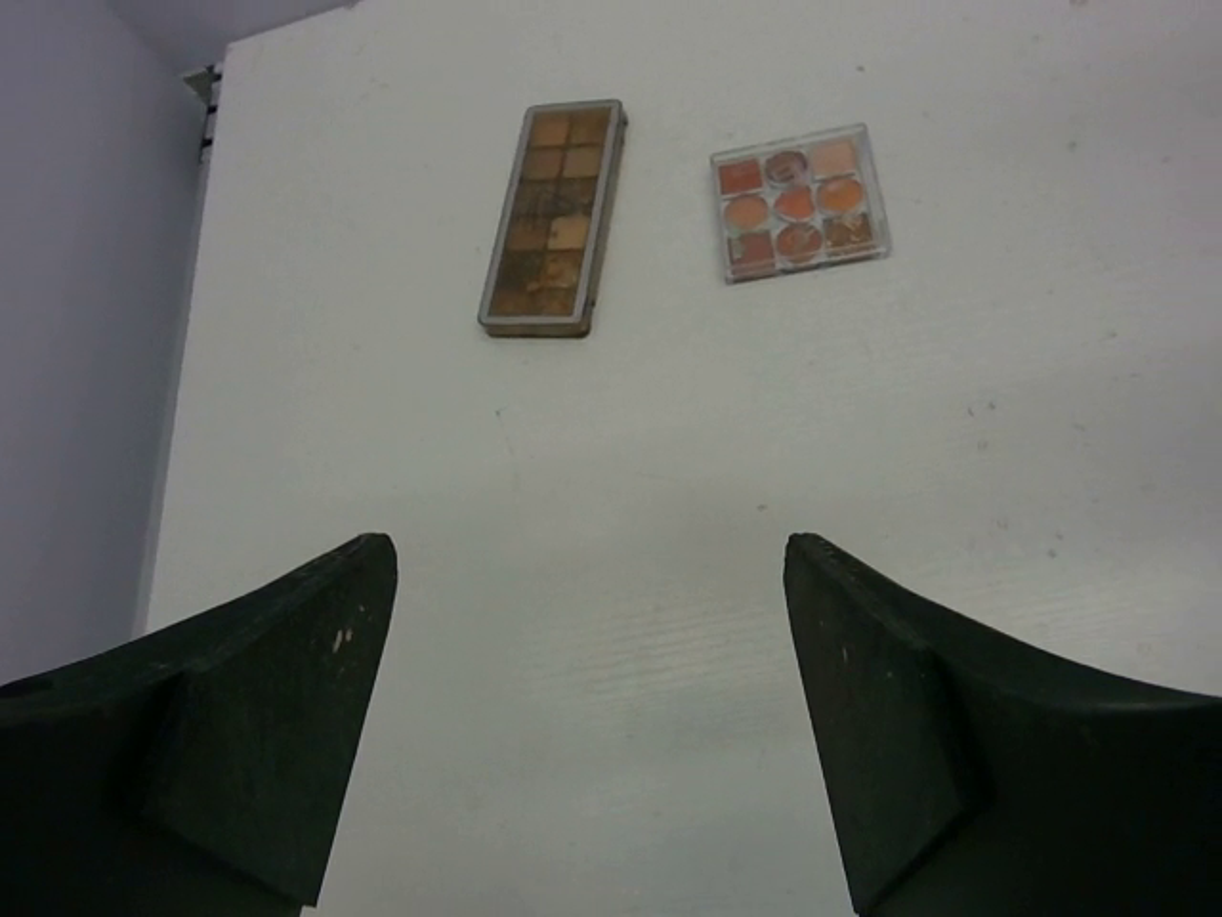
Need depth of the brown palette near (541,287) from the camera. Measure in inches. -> Maybe 13.4 in.
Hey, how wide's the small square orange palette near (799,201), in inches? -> Around 2.7 in, I'd say.
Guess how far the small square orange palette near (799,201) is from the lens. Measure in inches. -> Depth: 12.9 in.
